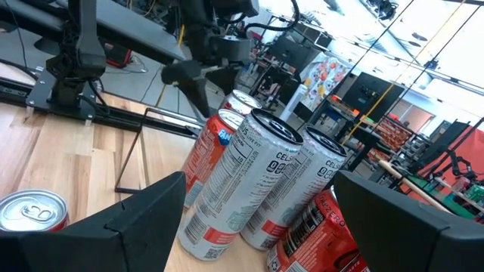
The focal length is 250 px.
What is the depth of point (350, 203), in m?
0.095
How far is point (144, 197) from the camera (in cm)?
7.8
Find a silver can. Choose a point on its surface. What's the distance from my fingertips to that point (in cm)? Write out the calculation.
Where the fingertips would meet: at (263, 178), depth ≈ 10.9 cm
Silver can: at (266, 143), depth ≈ 19.7 cm
Forward = object depth - fingertip depth = 19.7 - 10.9 = 8.8 cm
Right of the fingertips ≈ 1.1 cm
Down from the fingertips ≈ -1.4 cm
Straight-line distance = √(forward² + right² + down²) = √(8.8² + 1.1² + (-1.4)²) = 9.0 cm
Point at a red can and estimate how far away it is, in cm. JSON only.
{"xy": [222, 124], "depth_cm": 25.9}
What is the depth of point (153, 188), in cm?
8.6
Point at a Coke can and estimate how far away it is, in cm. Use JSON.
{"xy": [32, 208], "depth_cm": 23.4}
